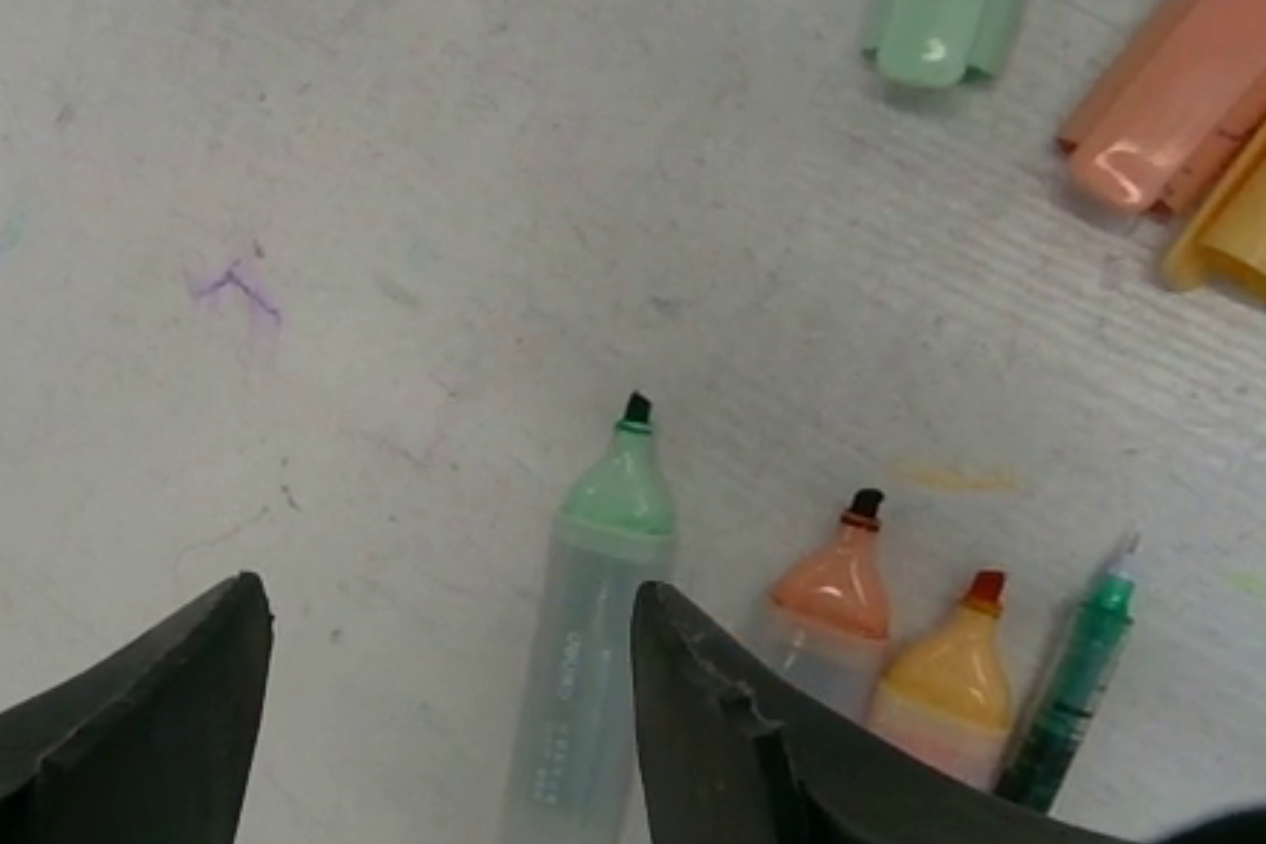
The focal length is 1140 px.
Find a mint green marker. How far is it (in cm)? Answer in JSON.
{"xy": [614, 530], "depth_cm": 23.0}
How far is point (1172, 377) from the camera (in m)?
0.191
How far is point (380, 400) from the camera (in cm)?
25.0
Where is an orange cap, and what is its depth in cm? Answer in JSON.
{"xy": [1255, 10], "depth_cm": 16.8}
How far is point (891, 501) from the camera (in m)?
0.210
